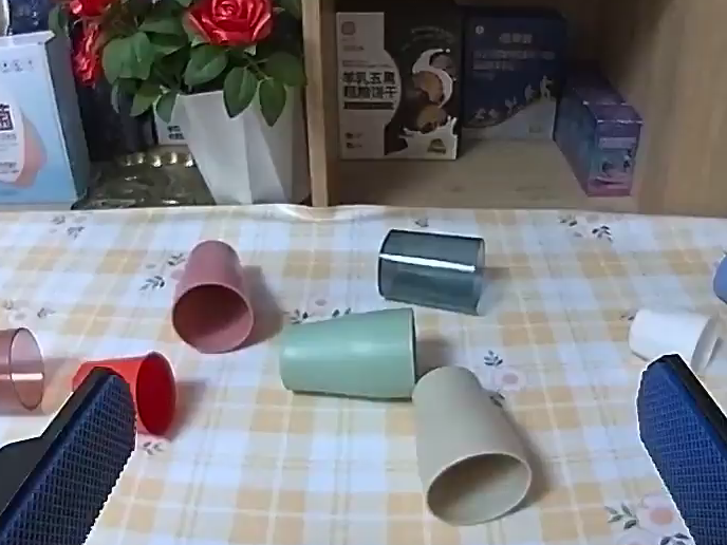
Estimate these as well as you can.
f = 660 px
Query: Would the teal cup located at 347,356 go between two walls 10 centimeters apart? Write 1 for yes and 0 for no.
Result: 1
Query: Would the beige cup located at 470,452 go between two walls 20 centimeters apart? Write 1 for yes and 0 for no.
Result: 1
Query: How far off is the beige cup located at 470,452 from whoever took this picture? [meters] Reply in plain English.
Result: Measured from the camera, the beige cup located at 470,452 is 0.38 meters away.
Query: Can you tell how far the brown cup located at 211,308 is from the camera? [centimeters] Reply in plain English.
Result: The depth of the brown cup located at 211,308 is 59 centimeters.
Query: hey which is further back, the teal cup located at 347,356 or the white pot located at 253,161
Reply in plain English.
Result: Seen from the camera, of the teal cup located at 347,356 and the white pot located at 253,161 the further one is the white pot.
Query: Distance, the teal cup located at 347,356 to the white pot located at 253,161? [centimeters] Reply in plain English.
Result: As the crow flies, the teal cup located at 347,356 to the white pot located at 253,161 is 33 centimeters.
